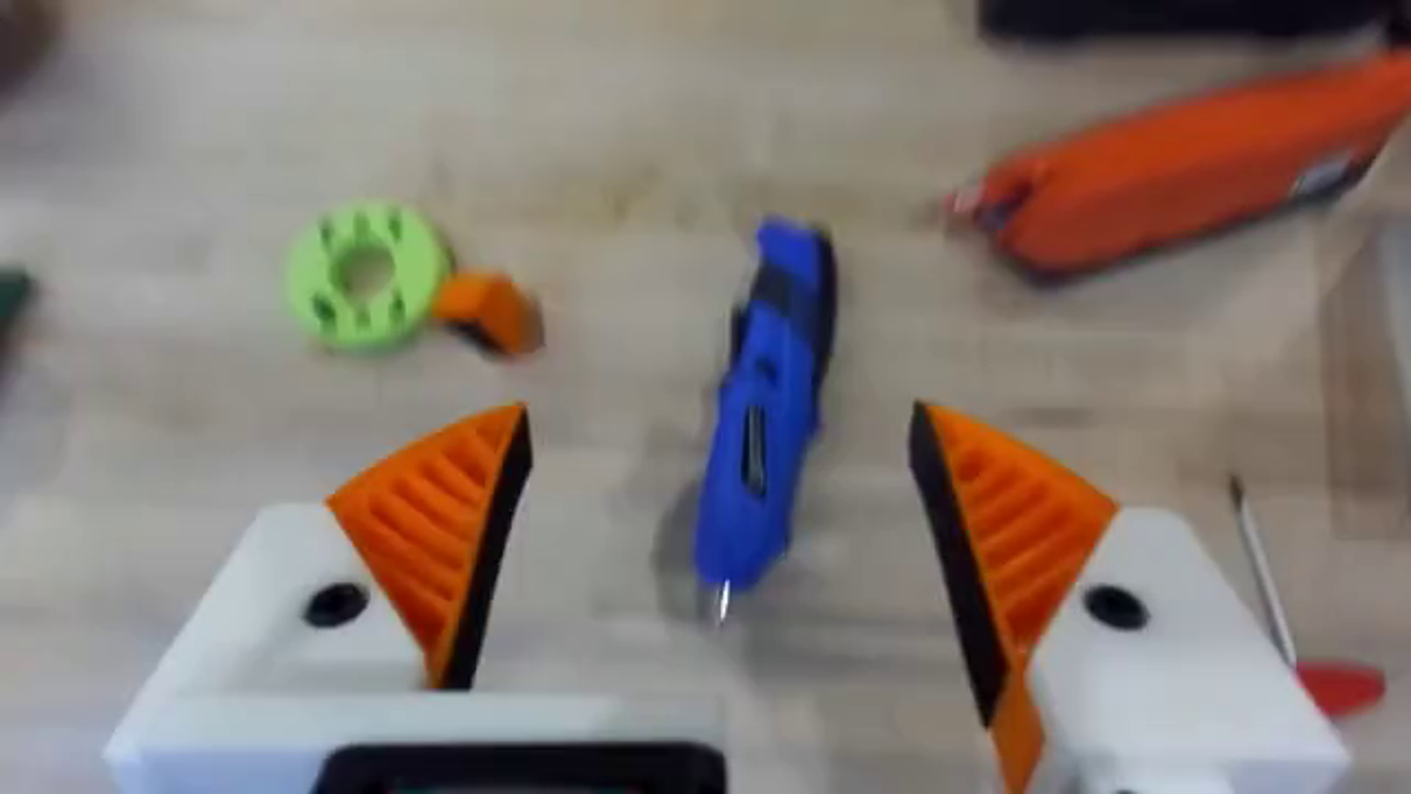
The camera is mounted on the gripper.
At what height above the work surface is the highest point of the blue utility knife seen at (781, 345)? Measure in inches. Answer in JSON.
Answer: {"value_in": 1.7}
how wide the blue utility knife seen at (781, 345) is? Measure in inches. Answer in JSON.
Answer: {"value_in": 2.0}
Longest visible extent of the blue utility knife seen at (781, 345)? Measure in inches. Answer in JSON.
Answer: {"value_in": 7.6}
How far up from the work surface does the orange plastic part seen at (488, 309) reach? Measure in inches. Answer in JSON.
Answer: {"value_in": 3.5}
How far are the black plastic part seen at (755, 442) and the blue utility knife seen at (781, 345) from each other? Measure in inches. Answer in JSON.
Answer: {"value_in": 2.1}
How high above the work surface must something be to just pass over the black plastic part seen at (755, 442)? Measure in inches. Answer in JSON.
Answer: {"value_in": 1.8}
